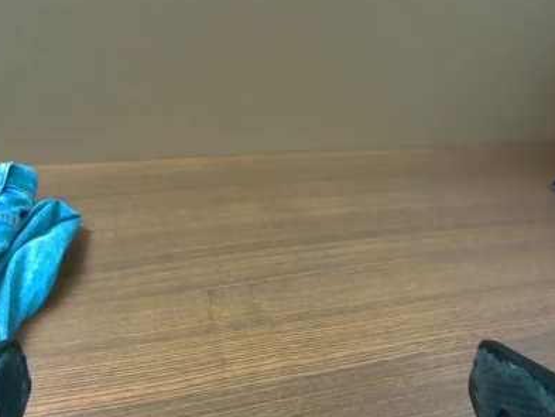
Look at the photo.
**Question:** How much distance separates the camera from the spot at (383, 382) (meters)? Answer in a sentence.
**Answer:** The camera is 0.318 meters from the spot at (383, 382).

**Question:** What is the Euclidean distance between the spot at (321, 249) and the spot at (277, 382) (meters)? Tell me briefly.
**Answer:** Approximately 0.169 meters.

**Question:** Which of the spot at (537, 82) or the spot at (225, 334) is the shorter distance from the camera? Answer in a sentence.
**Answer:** The spot at (225, 334) is closest.

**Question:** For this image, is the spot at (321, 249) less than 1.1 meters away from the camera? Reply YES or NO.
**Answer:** YES

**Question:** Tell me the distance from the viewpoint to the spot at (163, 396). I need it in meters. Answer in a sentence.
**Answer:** Its depth is about 0.291 meters.

